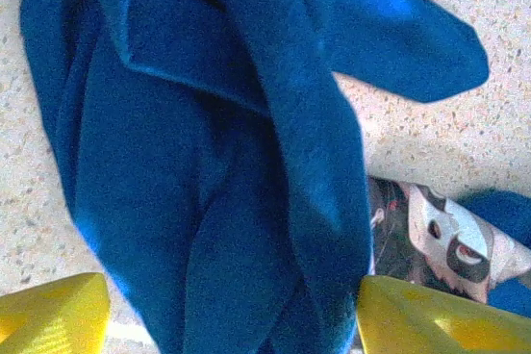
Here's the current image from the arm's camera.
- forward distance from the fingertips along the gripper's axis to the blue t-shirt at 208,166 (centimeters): 3.7
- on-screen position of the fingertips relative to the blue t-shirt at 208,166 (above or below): below
